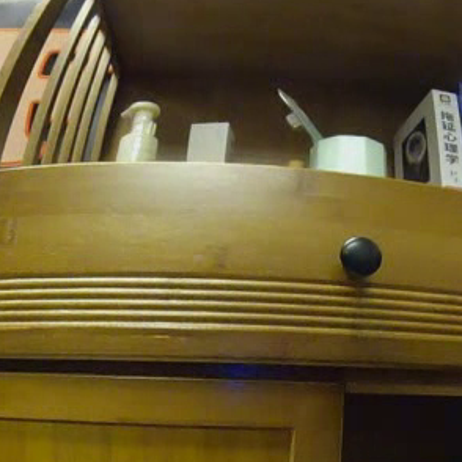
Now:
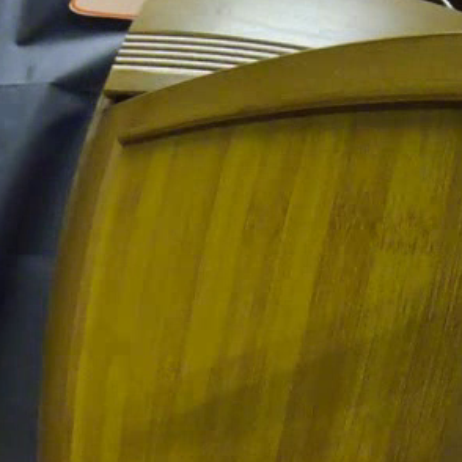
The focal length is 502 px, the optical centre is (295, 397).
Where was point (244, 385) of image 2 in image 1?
out of view
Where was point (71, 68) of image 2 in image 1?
out of view
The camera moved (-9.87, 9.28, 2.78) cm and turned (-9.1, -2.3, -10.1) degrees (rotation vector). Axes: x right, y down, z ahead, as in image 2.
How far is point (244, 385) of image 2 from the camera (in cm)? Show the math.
In image 1: out of view, so can't triangulate
Depth ≈ 16.6 cm
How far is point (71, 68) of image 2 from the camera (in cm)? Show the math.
In image 1: out of view, so can't triangulate
Depth ≈ 52.0 cm
